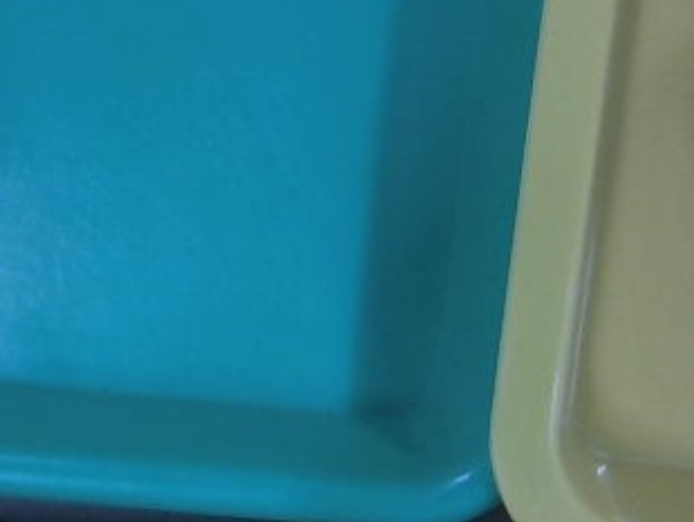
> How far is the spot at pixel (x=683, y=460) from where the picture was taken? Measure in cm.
24.6 centimetres, roughly.
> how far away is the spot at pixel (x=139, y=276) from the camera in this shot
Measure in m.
I'd estimate 0.236 metres.
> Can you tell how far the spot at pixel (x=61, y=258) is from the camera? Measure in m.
About 0.235 metres from the camera.
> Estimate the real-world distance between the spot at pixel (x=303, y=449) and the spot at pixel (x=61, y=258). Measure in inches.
Around 2.7 inches, point to point.
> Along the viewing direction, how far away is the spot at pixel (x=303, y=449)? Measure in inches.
It's roughly 9.0 inches from the lens.
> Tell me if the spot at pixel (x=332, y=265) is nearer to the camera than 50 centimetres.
yes
